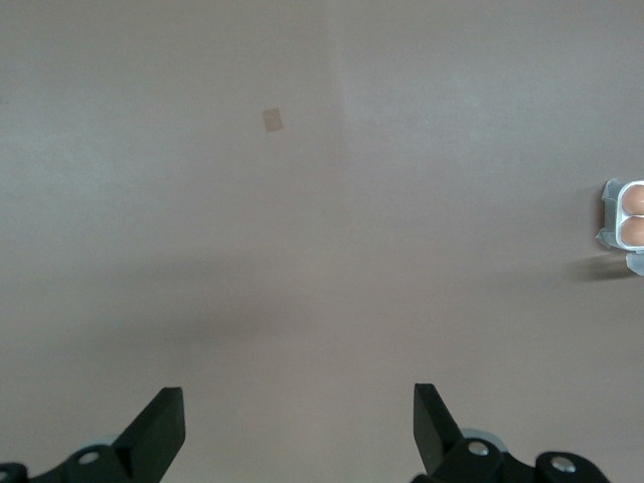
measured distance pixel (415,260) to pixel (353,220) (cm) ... 11.0
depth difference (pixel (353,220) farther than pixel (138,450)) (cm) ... 45.9
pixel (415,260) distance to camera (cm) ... 58.5
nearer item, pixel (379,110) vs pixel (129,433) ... pixel (129,433)
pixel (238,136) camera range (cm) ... 55.2
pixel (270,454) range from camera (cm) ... 63.2
